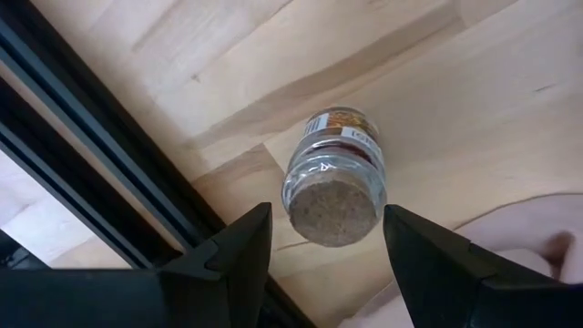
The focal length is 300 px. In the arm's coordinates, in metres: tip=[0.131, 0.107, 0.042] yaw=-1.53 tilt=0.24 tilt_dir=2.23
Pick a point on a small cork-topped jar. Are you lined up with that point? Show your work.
Small cork-topped jar: pixel (332, 182)
Spot straight below the gripper: (321, 218)
Offset right in the image ≈ 0.004 m
Offset up in the image ≈ 0.017 m
Image right, in the arm's axes = (cos(yaw), sin(yaw)) = (cos(-1.53), sin(-1.53)) = (0.041, -0.999)
Image up, in the arm's axes = (-sin(yaw), cos(yaw)) = (0.999, 0.041)
Move = offset right × image right + offset up × image up = 0.004 × (0.041, -0.999) + 0.017 × (0.999, 0.041) = (0.017, -0.003) m
Target = tip + move = (0.131, 0.107) + (0.017, -0.003) = (0.148, 0.104) m
Length of the move = √(0.017² + (-0.003)²) = 0.017 m
Lined up (within 0.02 m)? 0.017 < 0.02, so yes
